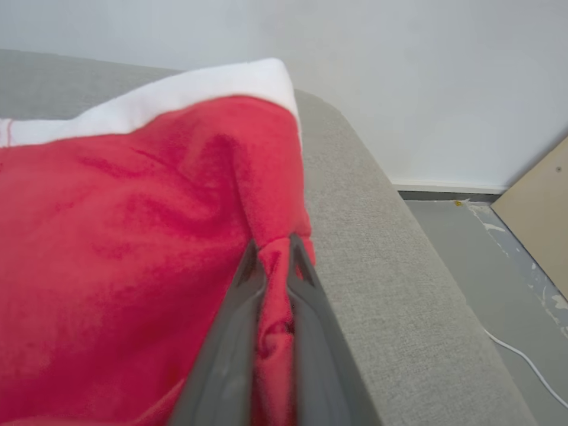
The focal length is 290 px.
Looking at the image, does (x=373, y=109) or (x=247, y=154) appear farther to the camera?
(x=373, y=109)

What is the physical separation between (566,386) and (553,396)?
0.201ft

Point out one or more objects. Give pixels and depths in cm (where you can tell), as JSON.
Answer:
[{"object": "white cable", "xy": [534, 370]}, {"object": "floor", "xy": [475, 283], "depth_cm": 67.1}]

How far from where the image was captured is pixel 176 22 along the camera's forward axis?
0.423 metres

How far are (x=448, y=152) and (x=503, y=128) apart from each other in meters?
0.145

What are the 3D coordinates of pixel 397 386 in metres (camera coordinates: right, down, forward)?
(0.061, 0.094, 0.146)

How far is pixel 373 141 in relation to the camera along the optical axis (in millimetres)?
654

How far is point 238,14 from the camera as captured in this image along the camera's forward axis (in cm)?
43.4

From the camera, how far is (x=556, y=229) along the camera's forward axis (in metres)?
0.758

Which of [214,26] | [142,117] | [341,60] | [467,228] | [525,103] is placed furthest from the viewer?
[467,228]

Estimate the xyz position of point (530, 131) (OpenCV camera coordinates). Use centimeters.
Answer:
(64.7, -21.5, 74.5)

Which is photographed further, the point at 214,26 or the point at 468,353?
the point at 214,26

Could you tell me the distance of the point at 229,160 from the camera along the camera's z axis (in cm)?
10.9

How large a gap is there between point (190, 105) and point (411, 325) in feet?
0.571

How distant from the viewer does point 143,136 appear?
125mm

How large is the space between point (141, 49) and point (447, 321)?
20.13 inches

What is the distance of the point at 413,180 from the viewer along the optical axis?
2.560 ft

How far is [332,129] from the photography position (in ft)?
1.145
